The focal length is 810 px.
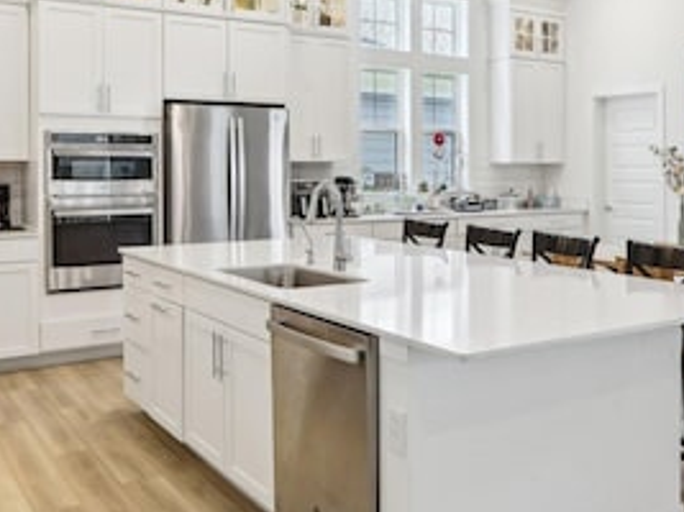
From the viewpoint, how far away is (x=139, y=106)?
543 centimetres

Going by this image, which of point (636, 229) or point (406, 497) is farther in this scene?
point (636, 229)

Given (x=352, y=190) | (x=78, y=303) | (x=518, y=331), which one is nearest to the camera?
(x=518, y=331)

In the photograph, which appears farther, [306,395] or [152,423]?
[152,423]

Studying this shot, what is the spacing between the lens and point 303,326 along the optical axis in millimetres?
2649

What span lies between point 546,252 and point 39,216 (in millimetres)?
3154

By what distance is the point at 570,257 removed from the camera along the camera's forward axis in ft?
12.7

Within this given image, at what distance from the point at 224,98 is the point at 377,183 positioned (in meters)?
1.95

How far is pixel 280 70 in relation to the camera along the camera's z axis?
596 cm

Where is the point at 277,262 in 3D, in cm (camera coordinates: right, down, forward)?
(-28, 2, 363)

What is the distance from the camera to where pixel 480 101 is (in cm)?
762

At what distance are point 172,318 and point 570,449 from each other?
1916 millimetres

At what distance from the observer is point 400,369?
223 centimetres

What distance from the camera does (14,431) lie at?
4.17 meters

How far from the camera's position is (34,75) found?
17.0ft

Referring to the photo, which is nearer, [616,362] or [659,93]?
[616,362]

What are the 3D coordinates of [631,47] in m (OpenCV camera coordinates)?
(2.64, -1.90, 7.07)

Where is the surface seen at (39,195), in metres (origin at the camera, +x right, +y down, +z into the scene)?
(-1.88, -0.40, 5.18)

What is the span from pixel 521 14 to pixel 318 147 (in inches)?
98.8

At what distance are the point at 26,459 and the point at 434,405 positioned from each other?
7.59 feet

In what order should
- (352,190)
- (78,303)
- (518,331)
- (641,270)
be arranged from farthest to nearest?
(352,190) > (78,303) > (641,270) > (518,331)

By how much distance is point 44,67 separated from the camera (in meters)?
5.09

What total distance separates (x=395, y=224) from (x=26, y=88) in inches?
114
